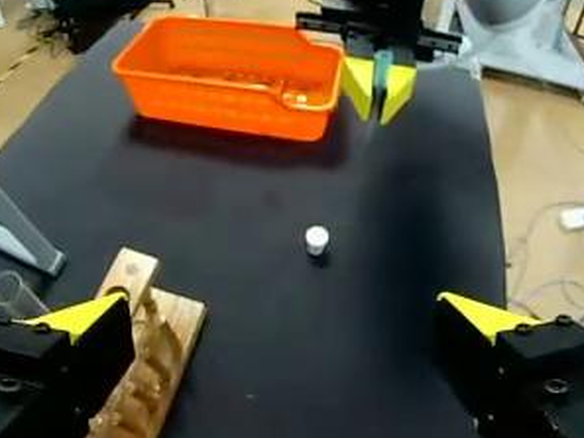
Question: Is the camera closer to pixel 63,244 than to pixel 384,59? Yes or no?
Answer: no

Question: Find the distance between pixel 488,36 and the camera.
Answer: It's 2001 millimeters away.

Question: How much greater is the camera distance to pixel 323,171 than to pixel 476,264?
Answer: 72 millimeters, approximately.

